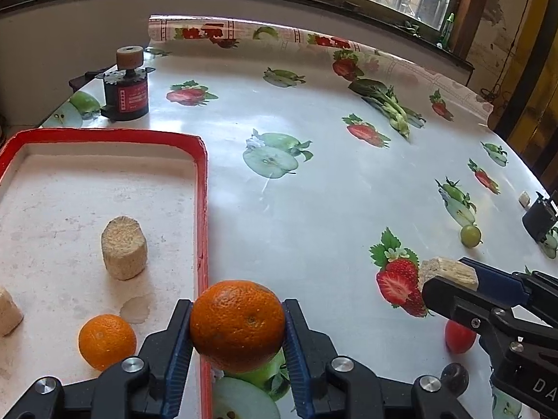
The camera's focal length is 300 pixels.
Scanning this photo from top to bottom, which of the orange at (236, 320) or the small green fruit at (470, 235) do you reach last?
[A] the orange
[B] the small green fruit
[A]
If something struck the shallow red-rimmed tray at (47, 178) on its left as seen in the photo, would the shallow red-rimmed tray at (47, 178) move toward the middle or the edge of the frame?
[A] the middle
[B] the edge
[A]
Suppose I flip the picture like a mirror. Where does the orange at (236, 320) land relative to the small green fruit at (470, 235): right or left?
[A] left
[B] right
[B]
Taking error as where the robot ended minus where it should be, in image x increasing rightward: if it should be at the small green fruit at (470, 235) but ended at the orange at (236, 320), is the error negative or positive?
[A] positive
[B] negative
[B]
